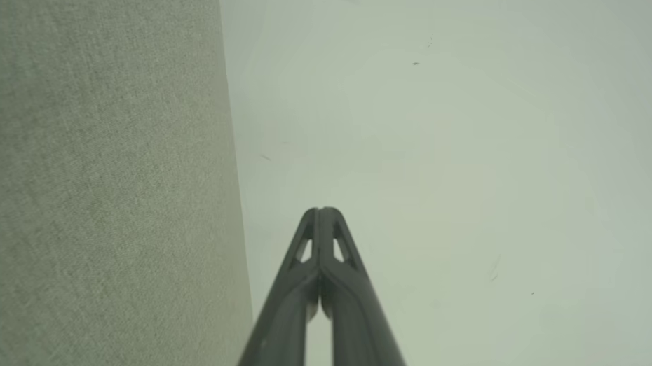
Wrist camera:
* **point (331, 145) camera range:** 519 millimeters
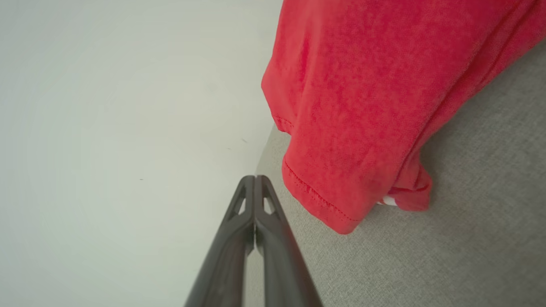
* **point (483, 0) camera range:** 96 millimeters
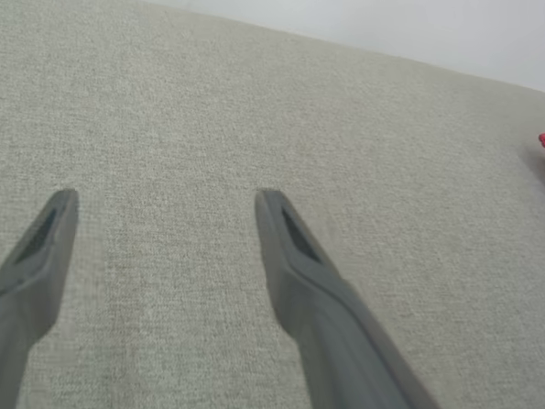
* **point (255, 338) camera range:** 197 millimeters
